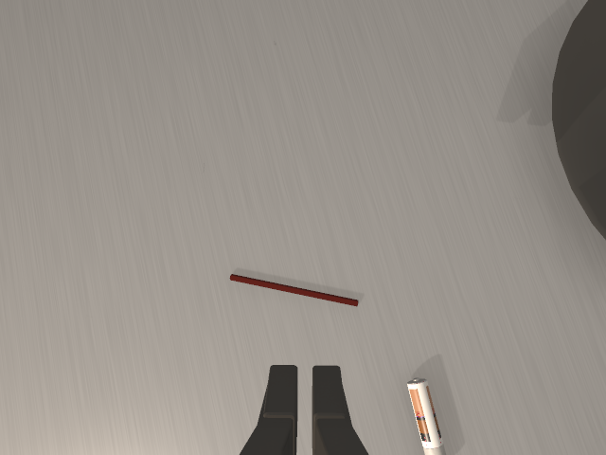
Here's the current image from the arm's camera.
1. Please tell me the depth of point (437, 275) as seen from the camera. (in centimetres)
23.9 cm
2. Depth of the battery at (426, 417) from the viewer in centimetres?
21.7 cm
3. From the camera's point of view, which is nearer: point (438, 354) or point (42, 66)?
Point (438, 354)
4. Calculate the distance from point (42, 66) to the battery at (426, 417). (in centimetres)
32.0 cm
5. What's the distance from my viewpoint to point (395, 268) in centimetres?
24.2 cm
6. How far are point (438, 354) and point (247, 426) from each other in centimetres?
11.2 cm
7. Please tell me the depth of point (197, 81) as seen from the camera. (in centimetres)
27.3 cm
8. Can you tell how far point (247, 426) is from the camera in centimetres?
23.4 cm
